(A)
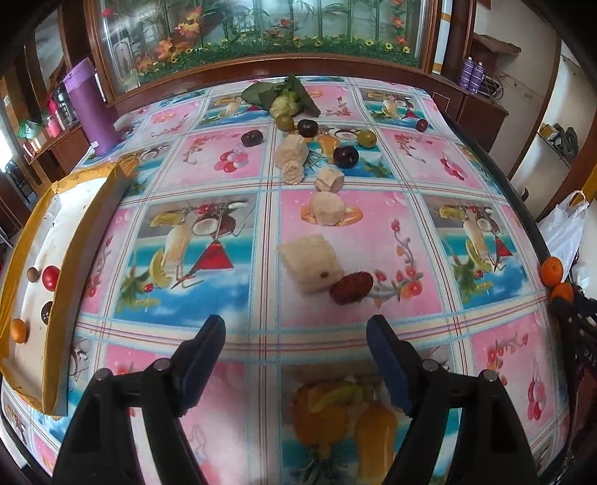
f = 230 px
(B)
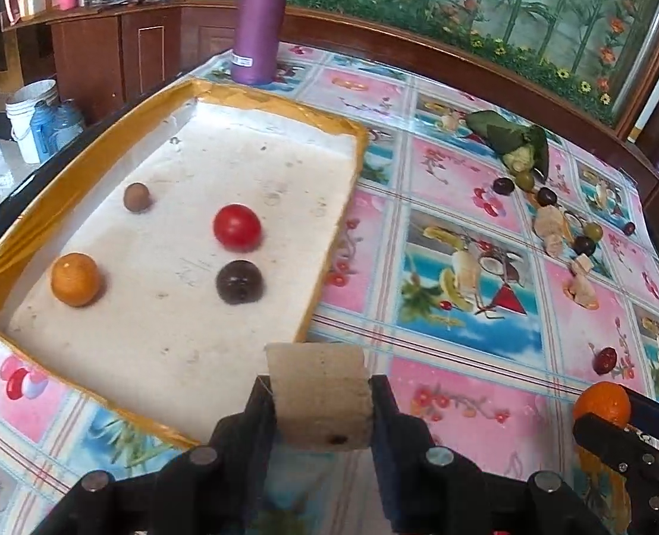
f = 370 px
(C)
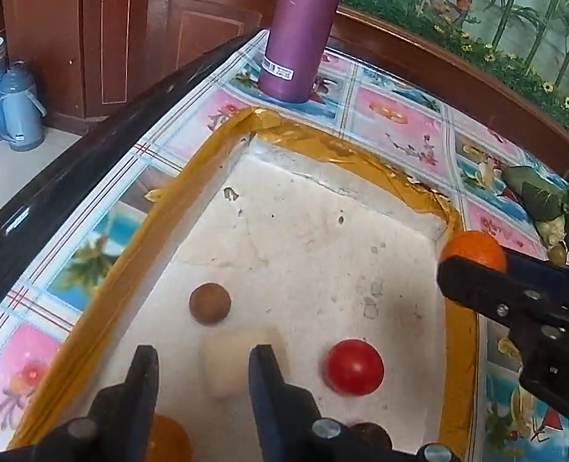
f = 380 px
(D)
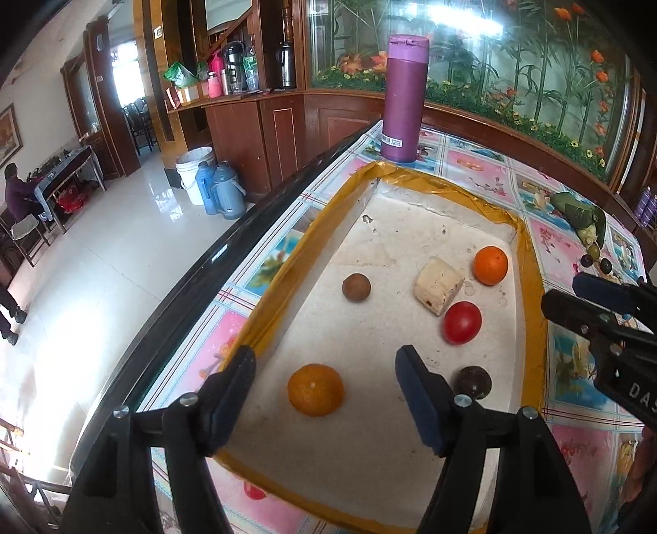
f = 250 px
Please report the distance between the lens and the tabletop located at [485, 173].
356 millimetres.
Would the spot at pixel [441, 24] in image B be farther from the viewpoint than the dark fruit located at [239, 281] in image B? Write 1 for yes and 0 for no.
1
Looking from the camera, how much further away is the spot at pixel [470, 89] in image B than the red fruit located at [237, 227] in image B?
904 millimetres.
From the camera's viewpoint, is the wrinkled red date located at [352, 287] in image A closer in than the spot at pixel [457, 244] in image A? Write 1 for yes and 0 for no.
1
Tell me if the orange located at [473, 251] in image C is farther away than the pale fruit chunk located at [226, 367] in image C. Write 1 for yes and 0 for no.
0
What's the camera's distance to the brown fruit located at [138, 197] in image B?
233 millimetres.
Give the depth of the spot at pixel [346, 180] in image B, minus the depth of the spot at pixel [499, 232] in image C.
-51 millimetres.
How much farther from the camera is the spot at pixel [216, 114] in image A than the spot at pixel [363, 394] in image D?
179 millimetres.
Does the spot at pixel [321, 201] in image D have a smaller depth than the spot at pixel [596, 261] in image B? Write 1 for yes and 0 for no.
1
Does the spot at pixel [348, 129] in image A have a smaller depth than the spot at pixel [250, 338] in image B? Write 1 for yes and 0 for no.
0
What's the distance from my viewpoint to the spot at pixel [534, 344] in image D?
135 millimetres.
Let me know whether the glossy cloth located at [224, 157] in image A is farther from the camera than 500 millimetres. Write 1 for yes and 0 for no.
0
